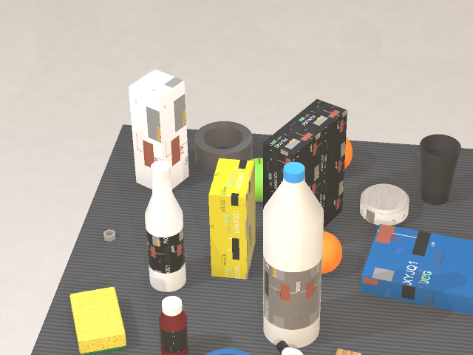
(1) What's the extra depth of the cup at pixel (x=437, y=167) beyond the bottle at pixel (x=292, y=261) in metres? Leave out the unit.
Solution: 0.33
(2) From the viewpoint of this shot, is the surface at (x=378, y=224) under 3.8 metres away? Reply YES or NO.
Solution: YES.
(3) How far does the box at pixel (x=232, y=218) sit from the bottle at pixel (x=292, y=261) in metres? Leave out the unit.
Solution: 0.19
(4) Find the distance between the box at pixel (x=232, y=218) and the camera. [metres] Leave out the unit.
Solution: 1.84
